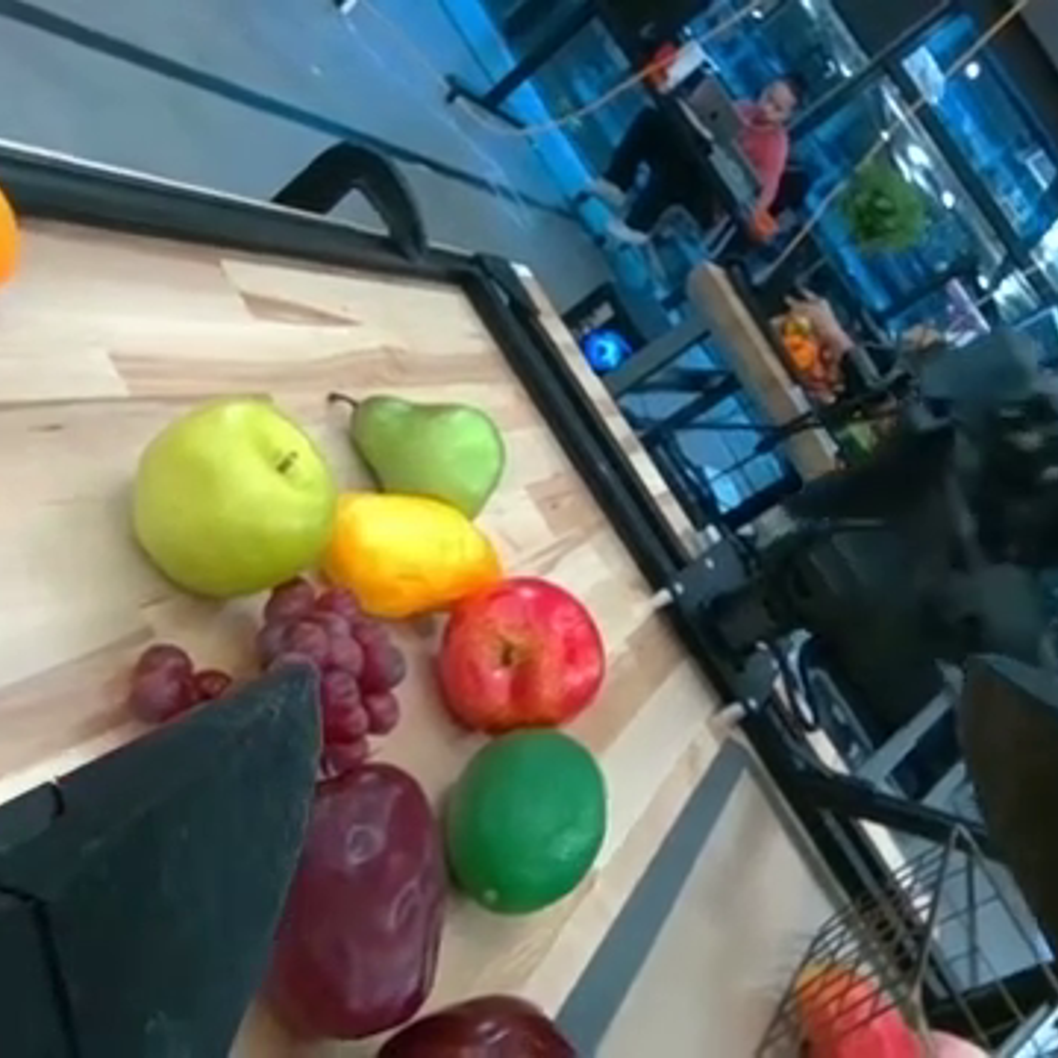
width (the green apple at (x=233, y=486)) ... 7 centimeters.
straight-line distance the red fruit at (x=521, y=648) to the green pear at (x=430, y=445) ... 13 centimeters.
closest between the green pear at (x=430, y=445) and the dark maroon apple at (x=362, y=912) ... The dark maroon apple.
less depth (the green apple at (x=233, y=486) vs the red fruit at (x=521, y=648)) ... The green apple.
